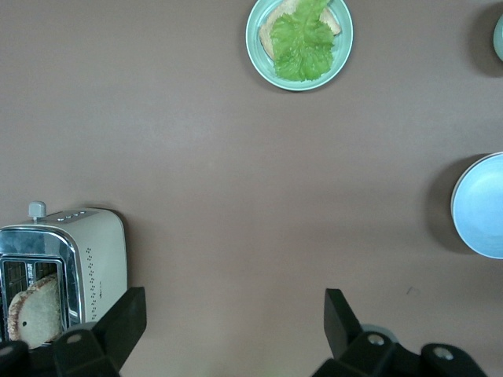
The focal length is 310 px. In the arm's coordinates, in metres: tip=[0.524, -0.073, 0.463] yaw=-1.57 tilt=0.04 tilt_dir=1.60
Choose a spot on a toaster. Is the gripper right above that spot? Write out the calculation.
Toaster: at (77, 243)
Spot straight below the gripper: (258, 202)
Error right in the image ≈ -0.284 m
Error up in the image ≈ -0.044 m
Image right, in the arm's axes = (cos(yaw), sin(yaw)) = (cos(-1.57), sin(-1.57)) = (0.001, -1.000)
Image up, in the arm's axes = (-sin(yaw), cos(yaw)) = (1.000, 0.001)
Move = error right × image right + error up × image up = -0.284 × (0.001, -1.000) + (-0.044) × (1.000, 0.001) = (-0.044, 0.284) m
New position = tip + move = (0.524, -0.073) + (-0.044, 0.284) = (0.480, 0.211) m
Distance to move = √((-0.044)² + 0.284²) = 0.287 m
Lined up (within 0.02 m)? 0.287 ≥ 0.02, so no
